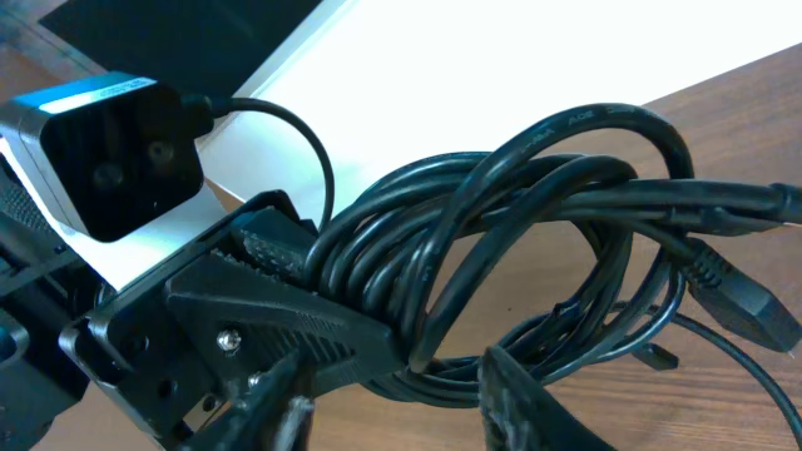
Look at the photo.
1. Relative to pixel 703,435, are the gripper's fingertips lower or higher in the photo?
higher
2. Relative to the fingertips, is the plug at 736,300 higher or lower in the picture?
higher
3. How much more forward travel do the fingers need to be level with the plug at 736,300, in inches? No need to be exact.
1
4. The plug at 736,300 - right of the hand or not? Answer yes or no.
yes
